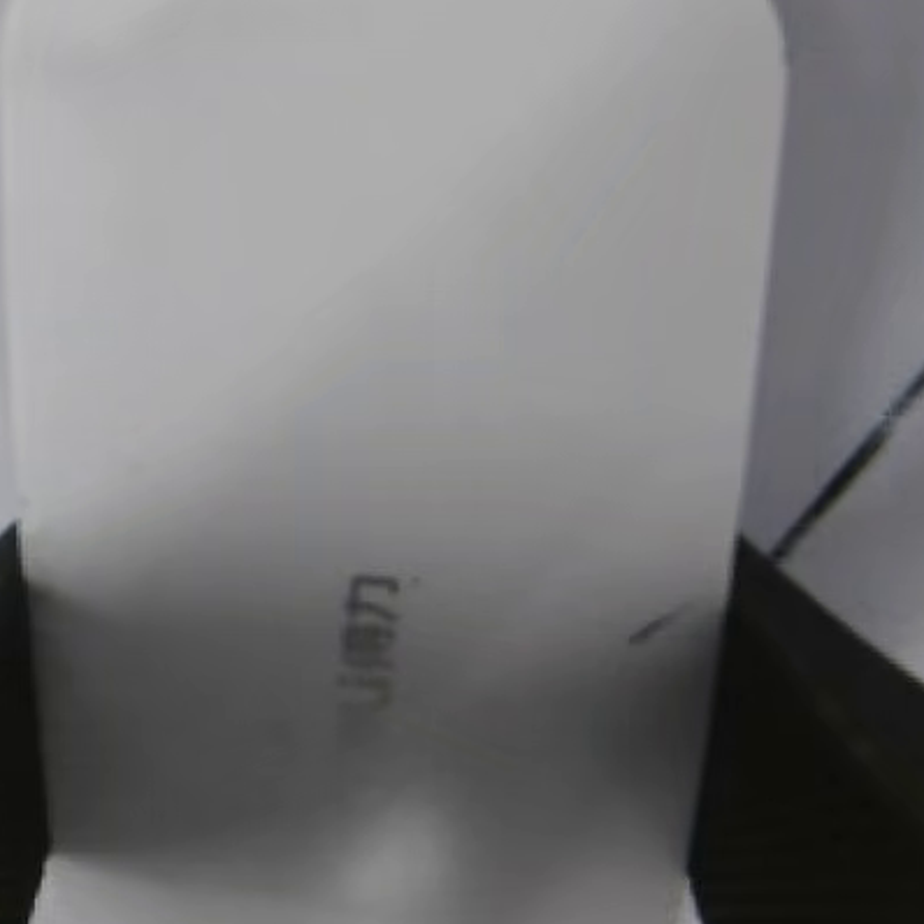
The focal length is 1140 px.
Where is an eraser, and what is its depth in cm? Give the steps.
Location: (393, 240)
Opposite edges: (12, 405), (751, 405)
Size in pixels = 751 - 12 = 739 px
Actual size ≈ 6.1 cm
Depth = focal length * actual size / size in pixels = 1140 * 6.1 / 739 = 9.4 cm
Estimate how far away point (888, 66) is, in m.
0.11
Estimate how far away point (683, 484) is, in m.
0.10
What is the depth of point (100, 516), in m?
0.10
